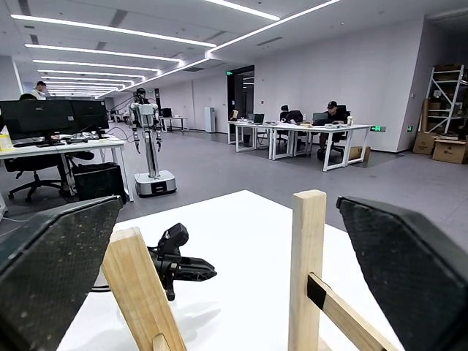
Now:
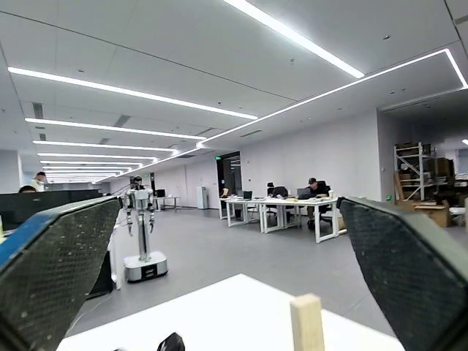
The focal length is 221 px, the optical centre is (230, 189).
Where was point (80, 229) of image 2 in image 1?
on the gripper
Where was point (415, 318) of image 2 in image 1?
on the gripper
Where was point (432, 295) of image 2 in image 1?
on the gripper
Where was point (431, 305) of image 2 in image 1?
on the gripper
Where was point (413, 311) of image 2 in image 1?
on the gripper
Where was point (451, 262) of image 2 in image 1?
on the gripper
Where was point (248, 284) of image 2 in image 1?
[254, 199]
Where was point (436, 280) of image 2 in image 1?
on the gripper
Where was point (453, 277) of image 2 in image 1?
on the gripper
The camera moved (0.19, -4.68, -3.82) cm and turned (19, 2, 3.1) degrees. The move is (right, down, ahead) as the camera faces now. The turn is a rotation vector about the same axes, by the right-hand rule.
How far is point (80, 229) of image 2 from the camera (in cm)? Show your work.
Match in image 1: it moves with the camera, so can't triangulate
Depth by eye ≈ 7.3 cm
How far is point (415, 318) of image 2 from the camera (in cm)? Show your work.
Match in image 1: it moves with the camera, so can't triangulate
Depth by eye ≈ 5.9 cm
